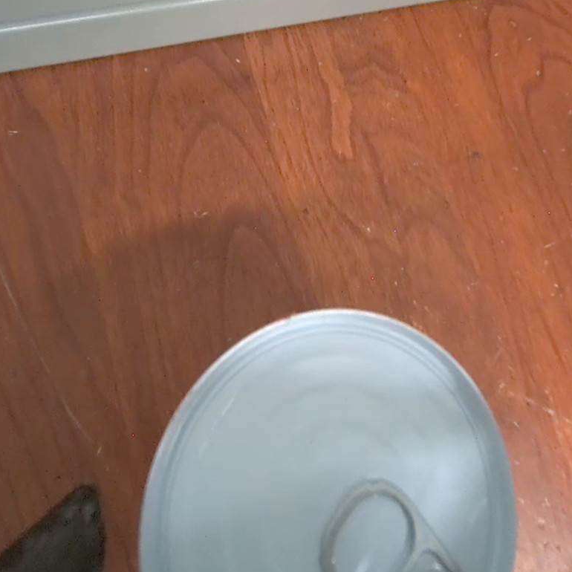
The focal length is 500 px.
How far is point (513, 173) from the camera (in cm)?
19.8
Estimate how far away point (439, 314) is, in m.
0.178
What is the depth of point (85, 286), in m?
0.159
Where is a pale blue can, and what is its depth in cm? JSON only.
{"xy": [327, 481], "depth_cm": 10.1}
